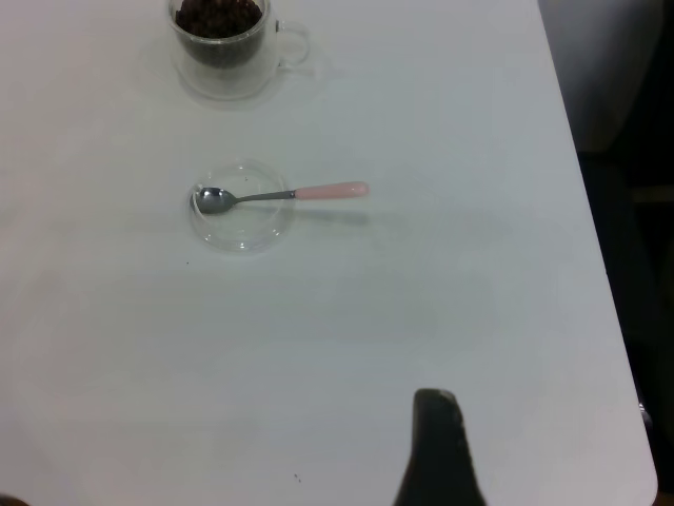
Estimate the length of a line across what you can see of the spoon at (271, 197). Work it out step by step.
Real span ≈ 14.2 cm
Edge pixels: (194, 201), (366, 194)
Span in pixels = sqrt((366 - 194)^2 + (201 - 194)^2) = 172 px
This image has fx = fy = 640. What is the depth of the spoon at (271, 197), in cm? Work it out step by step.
Depth = focal length * real span / span in pixels = 640 * 14.2 / 172 = 52.8 cm
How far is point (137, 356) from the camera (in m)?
0.468
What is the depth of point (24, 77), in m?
0.585
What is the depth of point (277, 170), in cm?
55.1
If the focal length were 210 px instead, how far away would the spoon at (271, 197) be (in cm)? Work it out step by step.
Depth = focal length * real span / span in pixels = 210 * 14.2 / 172 = 17.3 cm
